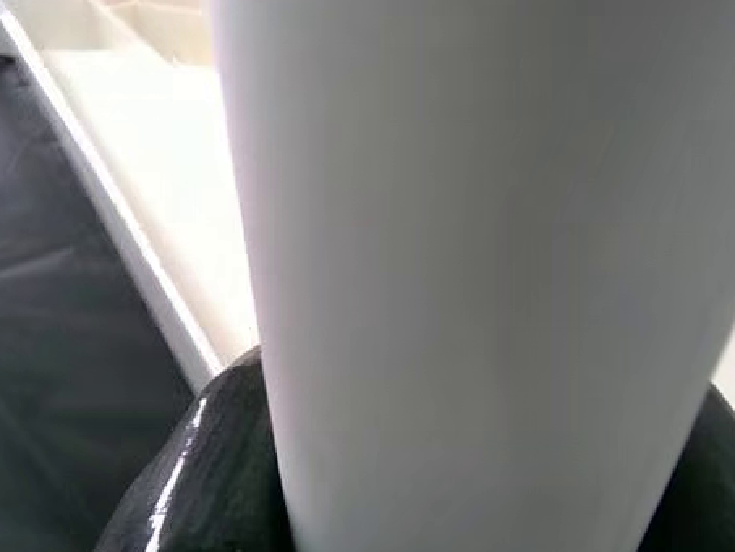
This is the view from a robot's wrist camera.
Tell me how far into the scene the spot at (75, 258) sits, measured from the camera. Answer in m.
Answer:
0.257
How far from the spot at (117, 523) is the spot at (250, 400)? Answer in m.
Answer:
0.016
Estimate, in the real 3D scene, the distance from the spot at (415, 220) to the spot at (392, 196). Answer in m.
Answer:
0.003
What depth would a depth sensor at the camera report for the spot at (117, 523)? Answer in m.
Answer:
0.058
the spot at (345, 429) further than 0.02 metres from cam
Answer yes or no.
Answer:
Yes
